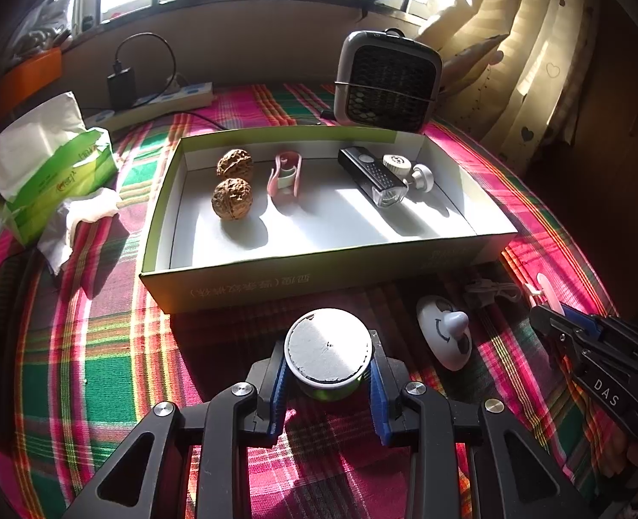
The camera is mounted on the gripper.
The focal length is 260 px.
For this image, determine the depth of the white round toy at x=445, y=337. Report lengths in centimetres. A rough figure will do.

Maybe 12 centimetres.

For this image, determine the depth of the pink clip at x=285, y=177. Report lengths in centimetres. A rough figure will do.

Maybe 19 centimetres.

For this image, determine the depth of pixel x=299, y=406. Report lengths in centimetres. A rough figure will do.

Maybe 11 centimetres.

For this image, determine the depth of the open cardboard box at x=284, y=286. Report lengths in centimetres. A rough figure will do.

Maybe 13 centimetres.

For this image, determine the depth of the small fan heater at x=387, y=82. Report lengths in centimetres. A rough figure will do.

Maybe 24 centimetres.

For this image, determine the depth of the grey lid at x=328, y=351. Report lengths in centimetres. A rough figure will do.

Maybe 10 centimetres.

